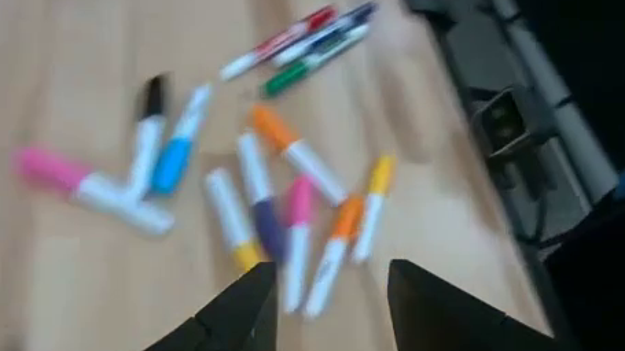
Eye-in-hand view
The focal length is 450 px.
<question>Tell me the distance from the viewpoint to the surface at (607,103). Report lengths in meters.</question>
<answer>It's 1.938 meters away.</answer>
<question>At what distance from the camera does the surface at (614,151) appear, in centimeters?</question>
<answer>I'd estimate 190.5 centimeters.</answer>
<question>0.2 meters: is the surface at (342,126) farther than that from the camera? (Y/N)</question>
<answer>Y.</answer>
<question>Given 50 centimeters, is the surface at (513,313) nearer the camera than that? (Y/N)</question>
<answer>Y.</answer>
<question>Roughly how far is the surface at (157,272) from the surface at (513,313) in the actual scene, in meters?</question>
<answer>Roughly 0.238 meters.</answer>
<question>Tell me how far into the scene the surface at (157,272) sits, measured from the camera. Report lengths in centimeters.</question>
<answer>That's 22.7 centimeters.</answer>
